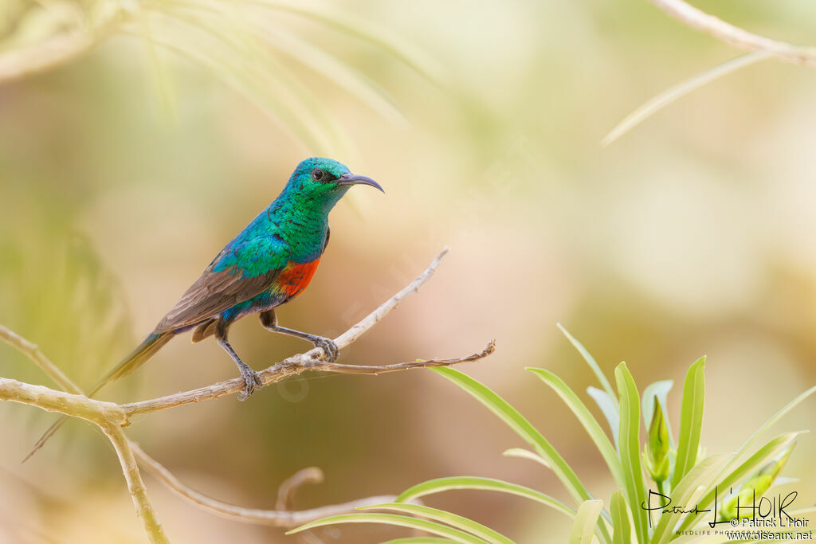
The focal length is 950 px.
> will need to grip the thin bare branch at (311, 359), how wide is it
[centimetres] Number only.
0.5
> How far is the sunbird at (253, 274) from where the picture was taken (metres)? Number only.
0.299
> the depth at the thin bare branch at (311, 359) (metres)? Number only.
0.290
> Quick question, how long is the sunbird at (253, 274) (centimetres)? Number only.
14.0
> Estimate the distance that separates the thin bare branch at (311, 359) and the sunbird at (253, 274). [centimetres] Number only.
3.3
